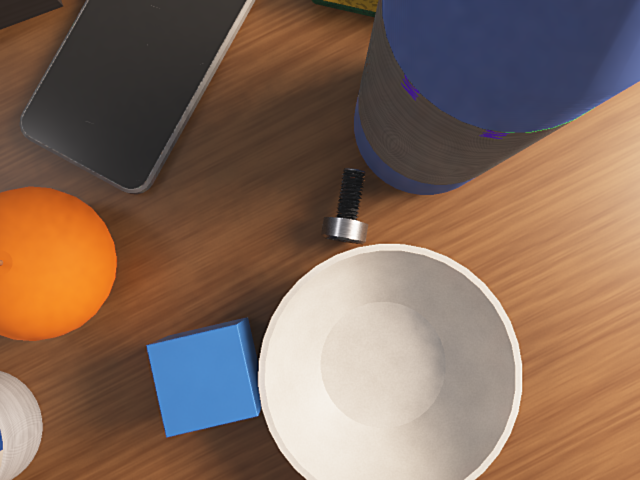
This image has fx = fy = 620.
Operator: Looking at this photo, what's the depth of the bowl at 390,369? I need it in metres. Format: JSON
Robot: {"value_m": 0.319}
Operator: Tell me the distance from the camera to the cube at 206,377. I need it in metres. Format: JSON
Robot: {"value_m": 0.281}
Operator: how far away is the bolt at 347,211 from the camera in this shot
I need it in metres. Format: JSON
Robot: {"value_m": 0.310}
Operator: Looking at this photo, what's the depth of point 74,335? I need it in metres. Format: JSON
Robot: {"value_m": 0.323}
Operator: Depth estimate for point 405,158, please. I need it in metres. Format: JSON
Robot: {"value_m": 0.253}
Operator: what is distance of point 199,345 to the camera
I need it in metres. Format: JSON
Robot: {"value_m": 0.281}
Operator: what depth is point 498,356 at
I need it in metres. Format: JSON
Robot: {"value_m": 0.296}
